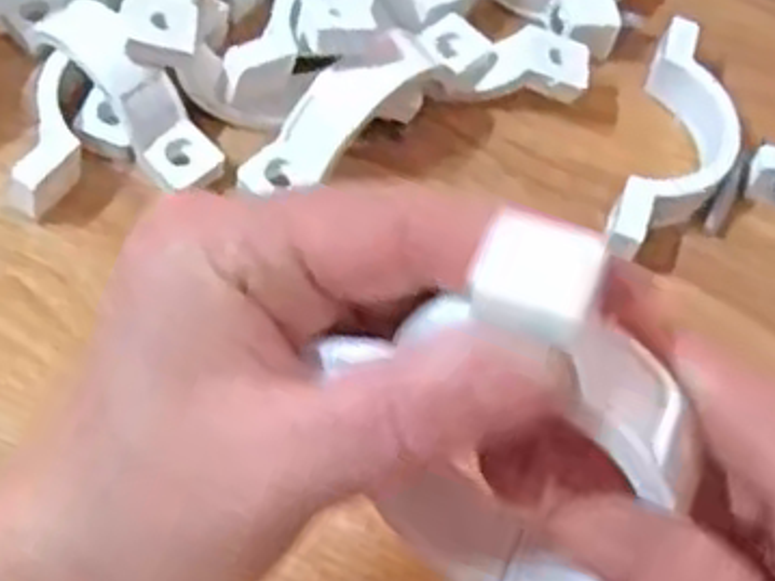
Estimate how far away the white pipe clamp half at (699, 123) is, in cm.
39.1
